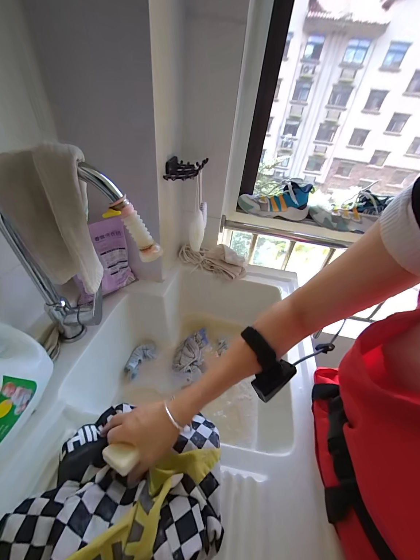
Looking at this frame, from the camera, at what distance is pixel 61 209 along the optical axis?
29.1cm

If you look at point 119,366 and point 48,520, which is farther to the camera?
point 119,366

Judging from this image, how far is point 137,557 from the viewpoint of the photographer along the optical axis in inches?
9.42

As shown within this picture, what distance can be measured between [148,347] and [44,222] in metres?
0.45

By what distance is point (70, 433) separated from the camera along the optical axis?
36.6 centimetres

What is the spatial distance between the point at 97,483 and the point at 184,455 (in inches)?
4.55

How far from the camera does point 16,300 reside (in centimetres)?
42.3

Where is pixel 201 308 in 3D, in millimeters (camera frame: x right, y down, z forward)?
(-29, 96, 749)

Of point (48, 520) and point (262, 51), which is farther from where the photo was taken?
point (262, 51)

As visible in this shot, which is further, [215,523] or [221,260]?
[221,260]

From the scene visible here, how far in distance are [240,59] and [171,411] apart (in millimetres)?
727

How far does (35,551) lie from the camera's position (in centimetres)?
24.9

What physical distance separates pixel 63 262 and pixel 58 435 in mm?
288

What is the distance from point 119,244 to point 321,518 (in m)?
0.63

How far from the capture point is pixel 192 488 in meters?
0.28

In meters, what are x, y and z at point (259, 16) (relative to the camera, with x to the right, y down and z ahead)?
(0.116, -0.622, 0.518)

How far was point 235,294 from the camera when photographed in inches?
28.89

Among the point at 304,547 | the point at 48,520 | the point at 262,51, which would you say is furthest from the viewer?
the point at 262,51

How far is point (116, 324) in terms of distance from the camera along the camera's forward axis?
0.59 m

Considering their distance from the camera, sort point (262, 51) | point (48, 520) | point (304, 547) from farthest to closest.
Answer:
1. point (262, 51)
2. point (304, 547)
3. point (48, 520)

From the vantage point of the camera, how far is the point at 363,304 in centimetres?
28.3

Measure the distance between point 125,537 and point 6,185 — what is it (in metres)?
0.44

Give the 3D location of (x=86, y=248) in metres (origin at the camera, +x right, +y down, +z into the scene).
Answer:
(-0.188, -0.047, 0.334)
